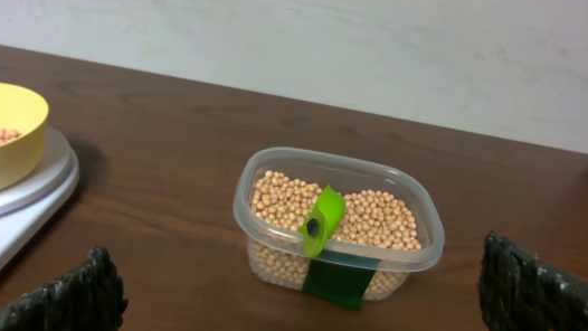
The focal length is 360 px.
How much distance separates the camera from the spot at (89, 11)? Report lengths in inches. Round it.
21 in.
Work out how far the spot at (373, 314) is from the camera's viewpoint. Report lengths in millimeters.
293 mm.
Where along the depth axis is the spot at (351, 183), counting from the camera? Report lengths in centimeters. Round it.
34 cm.
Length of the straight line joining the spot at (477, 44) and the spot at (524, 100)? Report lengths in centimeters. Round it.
14 cm.
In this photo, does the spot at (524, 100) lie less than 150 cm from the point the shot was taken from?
Yes.
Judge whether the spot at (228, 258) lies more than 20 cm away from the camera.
Yes.
